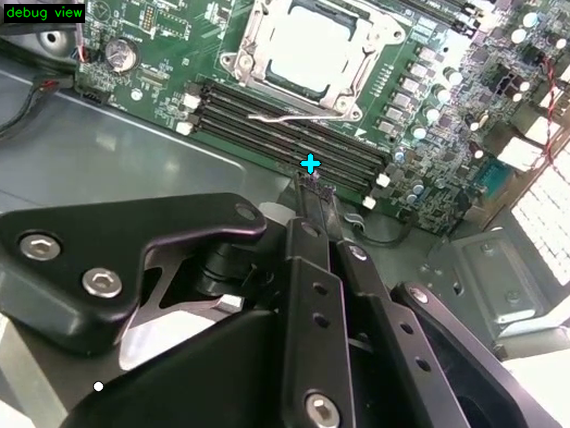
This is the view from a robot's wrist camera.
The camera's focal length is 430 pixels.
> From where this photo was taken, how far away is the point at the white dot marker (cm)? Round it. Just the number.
7
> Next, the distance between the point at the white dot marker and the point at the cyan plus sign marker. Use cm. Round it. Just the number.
26
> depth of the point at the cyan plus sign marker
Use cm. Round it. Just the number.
32
